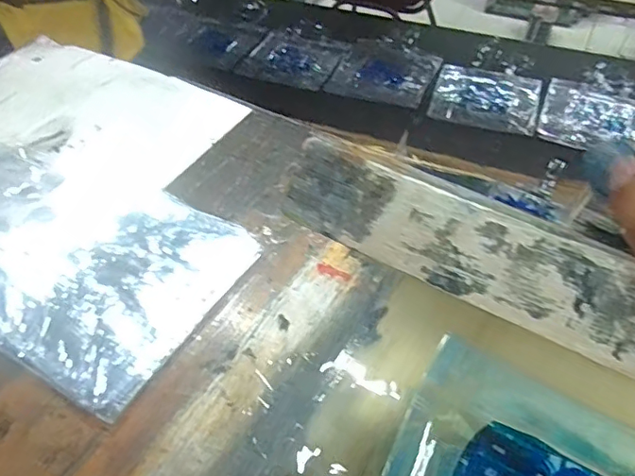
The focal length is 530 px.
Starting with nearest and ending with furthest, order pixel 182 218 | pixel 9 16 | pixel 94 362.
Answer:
1. pixel 94 362
2. pixel 182 218
3. pixel 9 16

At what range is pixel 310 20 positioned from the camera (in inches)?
64.62

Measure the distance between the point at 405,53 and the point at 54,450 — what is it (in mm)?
1376

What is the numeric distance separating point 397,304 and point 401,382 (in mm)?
88

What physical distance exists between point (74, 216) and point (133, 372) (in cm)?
24.0

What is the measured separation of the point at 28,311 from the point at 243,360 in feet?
0.793

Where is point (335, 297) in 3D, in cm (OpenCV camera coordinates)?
(1.9, 6.4, 57.9)

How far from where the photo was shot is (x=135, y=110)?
808 mm

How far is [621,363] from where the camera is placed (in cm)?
18.7

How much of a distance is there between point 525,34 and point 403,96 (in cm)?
144.2

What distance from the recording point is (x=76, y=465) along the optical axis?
458 millimetres

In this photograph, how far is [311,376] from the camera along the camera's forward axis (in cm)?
51.8

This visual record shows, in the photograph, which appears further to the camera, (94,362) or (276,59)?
(276,59)

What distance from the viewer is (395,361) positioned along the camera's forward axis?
0.531m

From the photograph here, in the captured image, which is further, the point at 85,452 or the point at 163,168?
the point at 163,168

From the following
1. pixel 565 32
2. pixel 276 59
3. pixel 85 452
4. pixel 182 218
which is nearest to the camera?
pixel 85 452

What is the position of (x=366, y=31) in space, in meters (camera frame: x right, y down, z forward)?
(0.145, -0.621, 1.622)

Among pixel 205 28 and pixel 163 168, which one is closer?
pixel 163 168

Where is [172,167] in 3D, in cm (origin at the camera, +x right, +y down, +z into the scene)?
(-19.9, -9.7, 72.1)

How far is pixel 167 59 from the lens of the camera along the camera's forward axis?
1.532 metres

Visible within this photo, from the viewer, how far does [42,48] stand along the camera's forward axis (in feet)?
3.033

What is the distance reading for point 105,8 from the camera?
1084 mm

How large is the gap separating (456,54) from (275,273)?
1.154 metres
